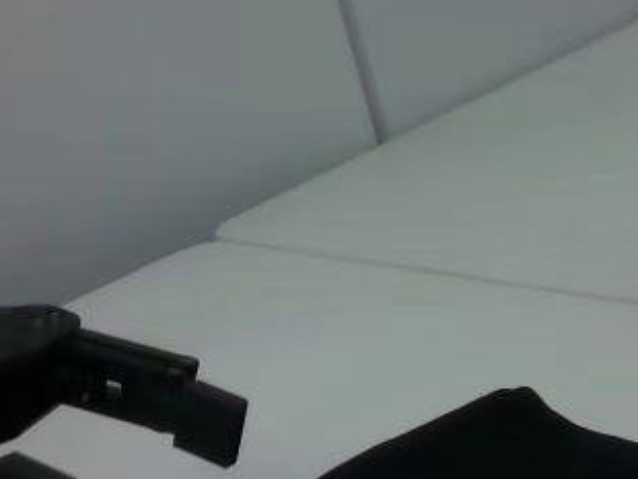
larger camera distance the spot at pixel (184, 130) or the spot at pixel (457, 56) - the spot at pixel (457, 56)
the spot at pixel (68, 54) depth (from camera) - 88.0 centimeters
depth at the spot at pixel (326, 9) - 100.7 centimeters
sensor-to-spot at pixel (254, 58) distance - 97.2 centimeters
the spot at pixel (38, 323) depth value - 38.1 centimeters
